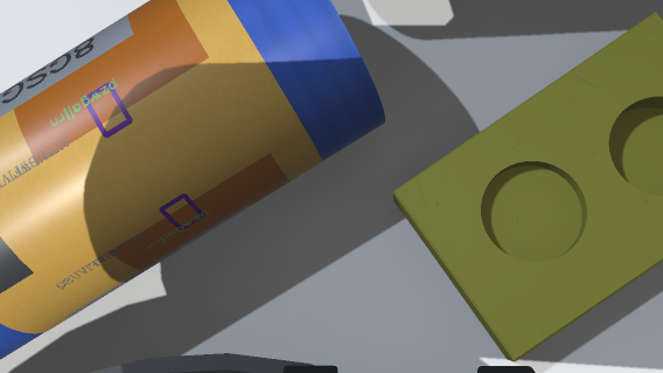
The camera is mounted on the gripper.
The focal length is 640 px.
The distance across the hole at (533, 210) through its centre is 2.1 cm.
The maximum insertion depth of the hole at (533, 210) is 0.4 cm.
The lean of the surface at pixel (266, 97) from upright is 54 deg.
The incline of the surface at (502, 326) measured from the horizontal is 1 deg.
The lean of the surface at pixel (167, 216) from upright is 27 deg.
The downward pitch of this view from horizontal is 76 deg.
